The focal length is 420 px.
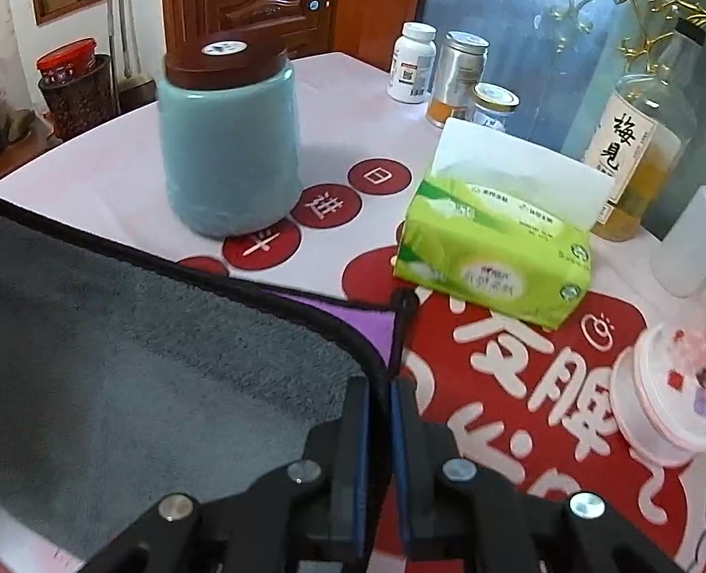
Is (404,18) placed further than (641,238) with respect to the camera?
Yes

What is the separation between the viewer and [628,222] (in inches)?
13.79

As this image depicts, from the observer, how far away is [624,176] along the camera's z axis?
0.311 metres

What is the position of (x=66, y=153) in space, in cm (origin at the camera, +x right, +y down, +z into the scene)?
(-34.1, -15.4, 38.6)

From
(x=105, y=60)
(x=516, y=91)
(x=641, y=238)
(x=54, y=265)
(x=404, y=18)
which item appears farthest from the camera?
(x=105, y=60)

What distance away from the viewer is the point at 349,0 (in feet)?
1.861

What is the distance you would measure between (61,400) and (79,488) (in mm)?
41

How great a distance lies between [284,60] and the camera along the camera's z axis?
0.818ft

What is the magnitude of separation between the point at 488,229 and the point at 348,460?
208 millimetres

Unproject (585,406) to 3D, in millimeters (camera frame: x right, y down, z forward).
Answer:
(161, 85, 250)

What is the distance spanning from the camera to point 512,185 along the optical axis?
26.2cm

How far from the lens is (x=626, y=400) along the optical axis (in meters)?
0.233

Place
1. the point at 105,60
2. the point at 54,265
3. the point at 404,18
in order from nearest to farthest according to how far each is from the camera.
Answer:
the point at 54,265 → the point at 404,18 → the point at 105,60

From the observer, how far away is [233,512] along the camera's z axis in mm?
70

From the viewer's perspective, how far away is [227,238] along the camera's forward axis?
319 millimetres

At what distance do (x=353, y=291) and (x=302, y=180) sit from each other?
135mm

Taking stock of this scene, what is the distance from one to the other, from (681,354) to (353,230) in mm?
266

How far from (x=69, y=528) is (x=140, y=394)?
0.083 m

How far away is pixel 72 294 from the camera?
160 mm

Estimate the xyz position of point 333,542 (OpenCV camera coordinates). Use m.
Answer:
(-0.004, 0.045, 0.064)

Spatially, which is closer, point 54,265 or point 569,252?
point 54,265

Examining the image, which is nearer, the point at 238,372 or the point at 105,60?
the point at 238,372

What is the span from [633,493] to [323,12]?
1645mm
